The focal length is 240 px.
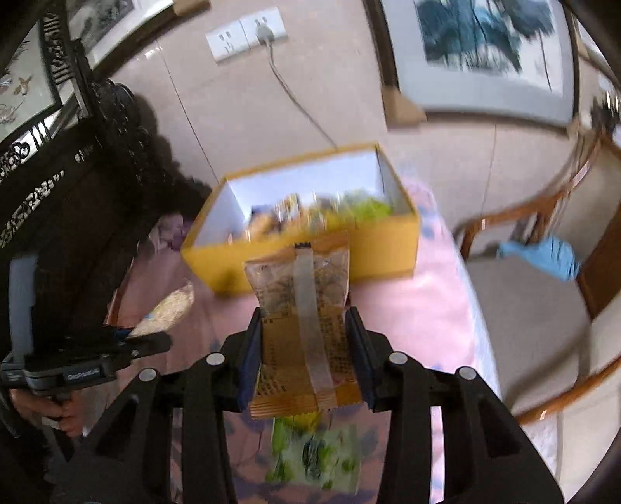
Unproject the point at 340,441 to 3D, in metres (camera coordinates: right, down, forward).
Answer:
(0.037, 0.211, 0.203)

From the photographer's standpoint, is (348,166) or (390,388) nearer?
(390,388)

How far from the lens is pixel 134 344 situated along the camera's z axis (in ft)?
0.479

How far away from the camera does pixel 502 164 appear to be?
49.1 cm

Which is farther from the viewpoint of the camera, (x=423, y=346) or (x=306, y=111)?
(x=306, y=111)

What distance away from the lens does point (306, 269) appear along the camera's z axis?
0.123 meters

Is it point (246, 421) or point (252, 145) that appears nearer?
point (246, 421)

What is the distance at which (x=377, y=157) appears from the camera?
0.415m

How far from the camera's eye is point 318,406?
100mm

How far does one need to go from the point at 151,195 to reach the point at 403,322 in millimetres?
685

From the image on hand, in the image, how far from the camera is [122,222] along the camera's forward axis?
489 mm

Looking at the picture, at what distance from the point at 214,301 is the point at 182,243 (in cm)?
24.4

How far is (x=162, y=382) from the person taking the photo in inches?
2.61

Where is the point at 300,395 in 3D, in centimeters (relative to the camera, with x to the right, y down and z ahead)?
(-0.4, 7.0, 10.2)

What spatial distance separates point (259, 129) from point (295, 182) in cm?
18.4

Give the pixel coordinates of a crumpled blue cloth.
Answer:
(543, 257)

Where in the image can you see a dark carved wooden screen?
(78, 163)

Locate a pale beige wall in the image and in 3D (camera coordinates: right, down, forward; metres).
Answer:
(330, 89), at (0.050, -0.357, 0.436)

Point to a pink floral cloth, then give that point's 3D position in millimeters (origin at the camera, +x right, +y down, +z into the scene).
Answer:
[419,310], at (151, 79, 291)

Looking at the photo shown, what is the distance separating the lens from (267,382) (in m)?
0.103

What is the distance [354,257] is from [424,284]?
0.119 m

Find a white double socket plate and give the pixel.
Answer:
[248, 33]

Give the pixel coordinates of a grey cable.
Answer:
(298, 104)
